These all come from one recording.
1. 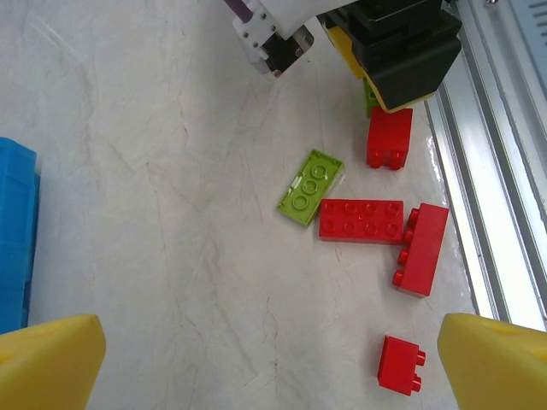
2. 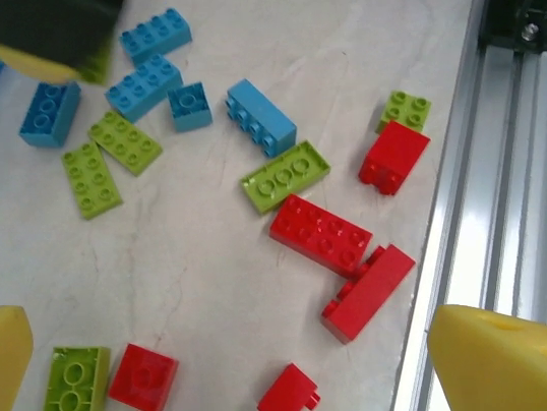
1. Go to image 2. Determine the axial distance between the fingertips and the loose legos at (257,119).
226 millimeters
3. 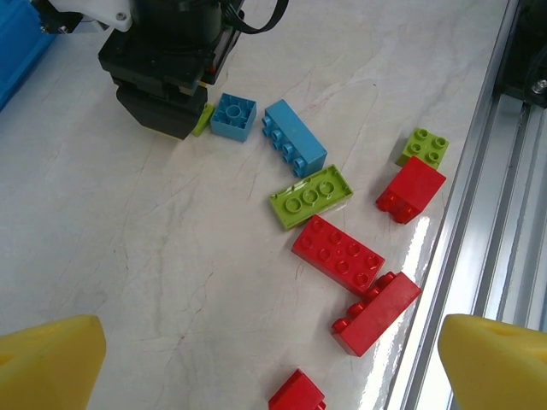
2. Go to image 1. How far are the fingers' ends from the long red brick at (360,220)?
185 millimeters
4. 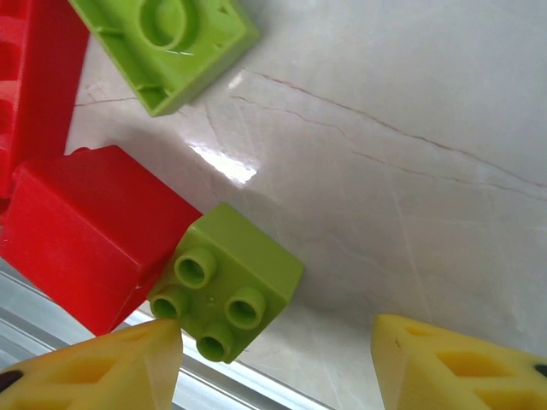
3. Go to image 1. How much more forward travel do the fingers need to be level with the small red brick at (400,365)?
79 millimeters
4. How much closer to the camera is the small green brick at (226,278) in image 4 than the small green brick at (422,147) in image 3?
199 millimeters
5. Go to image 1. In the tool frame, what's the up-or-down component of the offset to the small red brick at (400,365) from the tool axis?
Down: 113 millimeters
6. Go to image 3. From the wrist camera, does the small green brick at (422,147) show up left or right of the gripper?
Right
